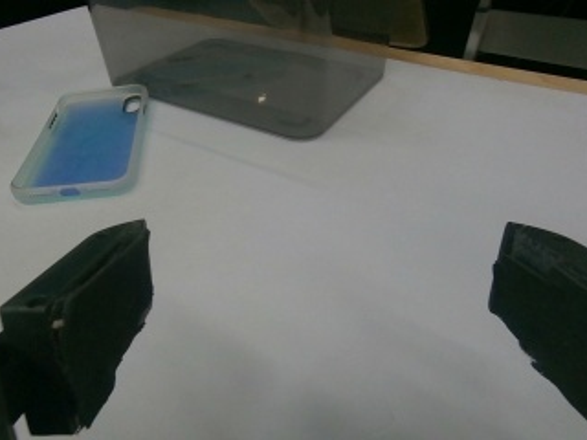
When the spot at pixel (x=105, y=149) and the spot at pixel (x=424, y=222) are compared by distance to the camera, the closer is the spot at pixel (x=424, y=222).
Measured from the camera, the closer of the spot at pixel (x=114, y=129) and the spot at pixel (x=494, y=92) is the spot at pixel (x=114, y=129).
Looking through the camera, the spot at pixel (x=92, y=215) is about 23 centimetres away.
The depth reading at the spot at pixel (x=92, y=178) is 26 centimetres.
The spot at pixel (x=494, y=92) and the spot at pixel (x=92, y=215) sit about 35 centimetres from each other.
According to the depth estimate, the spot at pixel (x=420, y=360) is 17 centimetres from the camera.
